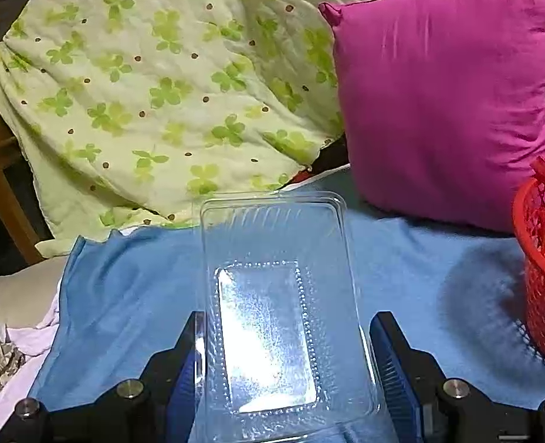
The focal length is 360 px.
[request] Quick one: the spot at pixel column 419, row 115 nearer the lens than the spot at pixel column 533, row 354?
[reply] No.
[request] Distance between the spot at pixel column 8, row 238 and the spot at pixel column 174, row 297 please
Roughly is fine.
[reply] ~72 cm.
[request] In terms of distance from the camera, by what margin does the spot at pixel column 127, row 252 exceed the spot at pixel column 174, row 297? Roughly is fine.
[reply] ~12 cm.
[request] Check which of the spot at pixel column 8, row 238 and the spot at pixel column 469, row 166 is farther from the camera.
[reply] The spot at pixel column 8, row 238.
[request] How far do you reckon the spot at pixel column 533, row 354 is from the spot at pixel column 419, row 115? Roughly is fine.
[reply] ~32 cm.
